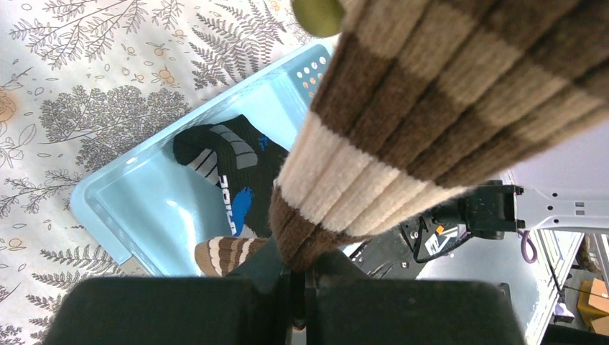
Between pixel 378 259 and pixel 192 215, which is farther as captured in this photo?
pixel 378 259

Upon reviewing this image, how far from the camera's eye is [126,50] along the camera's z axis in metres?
0.31

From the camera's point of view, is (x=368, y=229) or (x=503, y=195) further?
(x=503, y=195)

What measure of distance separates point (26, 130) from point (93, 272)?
137 mm

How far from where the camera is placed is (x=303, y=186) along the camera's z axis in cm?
7.0

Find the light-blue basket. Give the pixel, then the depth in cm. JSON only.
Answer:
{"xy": [136, 208], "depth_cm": 30.4}

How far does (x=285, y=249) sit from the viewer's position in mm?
82

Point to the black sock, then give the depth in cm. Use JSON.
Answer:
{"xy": [230, 162], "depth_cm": 29.9}

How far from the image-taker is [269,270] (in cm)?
7.7

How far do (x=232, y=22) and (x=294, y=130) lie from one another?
15.2cm

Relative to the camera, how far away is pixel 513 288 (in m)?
0.73

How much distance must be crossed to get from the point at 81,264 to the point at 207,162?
150 mm

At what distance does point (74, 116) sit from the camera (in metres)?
0.28

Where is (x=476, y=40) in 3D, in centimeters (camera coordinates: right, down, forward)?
(2.6, -2.1, 4.7)

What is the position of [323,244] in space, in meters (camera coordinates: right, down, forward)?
(0.004, 0.017, 0.077)

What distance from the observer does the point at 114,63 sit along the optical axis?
0.995 ft

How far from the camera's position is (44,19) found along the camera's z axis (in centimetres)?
27.5

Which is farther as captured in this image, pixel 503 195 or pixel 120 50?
pixel 503 195

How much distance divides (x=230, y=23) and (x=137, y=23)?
0.10 metres
